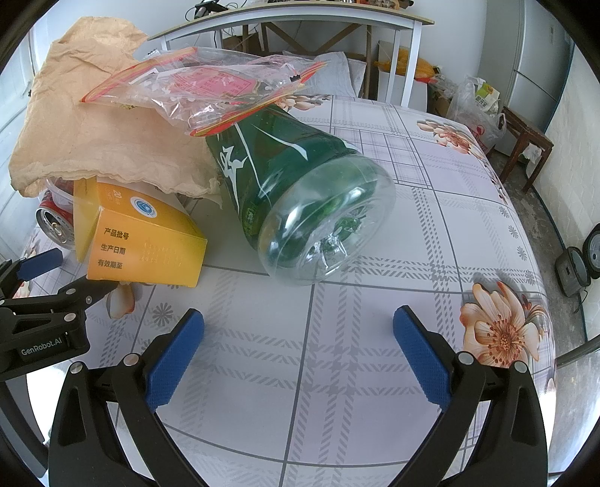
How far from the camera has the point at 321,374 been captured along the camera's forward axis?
0.315ft

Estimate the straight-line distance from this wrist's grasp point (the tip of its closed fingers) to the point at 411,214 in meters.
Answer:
0.105

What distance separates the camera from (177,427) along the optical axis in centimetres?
8.0

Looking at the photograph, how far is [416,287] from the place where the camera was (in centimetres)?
12.0

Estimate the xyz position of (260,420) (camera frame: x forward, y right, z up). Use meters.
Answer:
(0.083, -0.017, -0.079)

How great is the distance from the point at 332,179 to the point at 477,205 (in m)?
0.172

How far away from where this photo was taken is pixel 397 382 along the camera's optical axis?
0.091m

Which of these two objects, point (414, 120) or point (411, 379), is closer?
point (411, 379)

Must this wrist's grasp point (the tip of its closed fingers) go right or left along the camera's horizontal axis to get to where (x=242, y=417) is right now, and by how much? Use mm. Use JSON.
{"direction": "left", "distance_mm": 26}

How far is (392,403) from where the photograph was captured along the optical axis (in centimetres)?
8.5

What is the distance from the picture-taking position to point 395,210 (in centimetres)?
15.6

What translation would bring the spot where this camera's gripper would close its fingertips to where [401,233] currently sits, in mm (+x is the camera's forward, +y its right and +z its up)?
(14, 69, 46)

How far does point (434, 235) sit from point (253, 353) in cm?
13.8

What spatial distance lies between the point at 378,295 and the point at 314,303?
36 mm

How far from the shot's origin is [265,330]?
0.110m

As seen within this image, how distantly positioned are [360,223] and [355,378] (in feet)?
0.246

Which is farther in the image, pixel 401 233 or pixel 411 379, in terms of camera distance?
pixel 401 233

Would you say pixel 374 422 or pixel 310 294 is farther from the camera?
pixel 310 294

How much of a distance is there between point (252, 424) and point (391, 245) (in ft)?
0.422

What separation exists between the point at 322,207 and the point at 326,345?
0.219 feet

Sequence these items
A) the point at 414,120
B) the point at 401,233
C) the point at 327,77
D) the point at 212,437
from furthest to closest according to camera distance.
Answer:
1. the point at 327,77
2. the point at 414,120
3. the point at 401,233
4. the point at 212,437

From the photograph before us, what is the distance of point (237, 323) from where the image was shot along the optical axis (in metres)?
0.112

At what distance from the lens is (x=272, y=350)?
0.339 ft

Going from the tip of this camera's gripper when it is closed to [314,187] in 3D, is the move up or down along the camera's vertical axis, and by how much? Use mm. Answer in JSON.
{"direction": "up", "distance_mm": 58}

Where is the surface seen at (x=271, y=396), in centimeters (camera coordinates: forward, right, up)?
(9.0, -1.2, -6.9)

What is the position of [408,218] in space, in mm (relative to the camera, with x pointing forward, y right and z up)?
(151, 80, 20)

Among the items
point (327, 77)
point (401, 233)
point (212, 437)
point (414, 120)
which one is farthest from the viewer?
point (327, 77)
